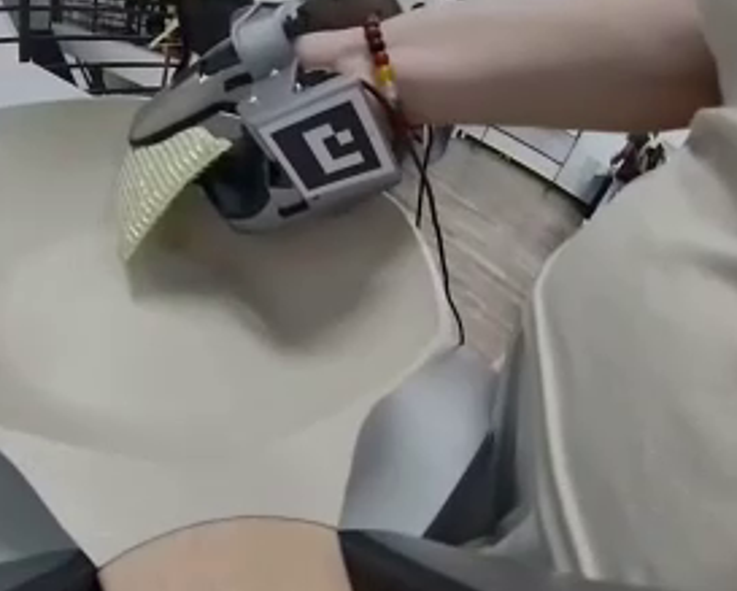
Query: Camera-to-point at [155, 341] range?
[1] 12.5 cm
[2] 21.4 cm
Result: [2]
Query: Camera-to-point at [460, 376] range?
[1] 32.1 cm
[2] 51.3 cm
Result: [1]
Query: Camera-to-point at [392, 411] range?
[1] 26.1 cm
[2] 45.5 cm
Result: [1]
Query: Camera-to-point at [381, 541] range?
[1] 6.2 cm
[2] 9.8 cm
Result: [2]
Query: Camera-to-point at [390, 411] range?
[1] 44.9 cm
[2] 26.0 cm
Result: [2]
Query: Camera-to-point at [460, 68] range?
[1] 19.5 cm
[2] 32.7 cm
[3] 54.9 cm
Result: [1]
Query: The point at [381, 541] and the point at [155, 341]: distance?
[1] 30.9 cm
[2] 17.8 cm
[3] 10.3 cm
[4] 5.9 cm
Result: [2]
